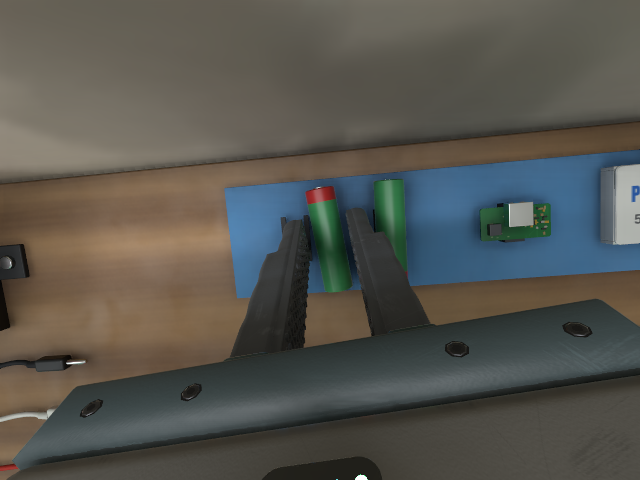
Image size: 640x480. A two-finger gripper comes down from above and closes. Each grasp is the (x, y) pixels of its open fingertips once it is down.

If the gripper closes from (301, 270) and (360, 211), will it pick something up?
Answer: Yes

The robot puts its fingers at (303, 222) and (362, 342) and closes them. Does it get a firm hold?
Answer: No

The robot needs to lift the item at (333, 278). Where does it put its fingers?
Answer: [[298, 244], [360, 232]]

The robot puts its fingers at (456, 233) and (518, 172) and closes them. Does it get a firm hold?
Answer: No

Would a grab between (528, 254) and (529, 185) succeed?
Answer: Yes

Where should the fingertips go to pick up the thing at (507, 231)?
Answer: [[508, 258], [510, 183]]

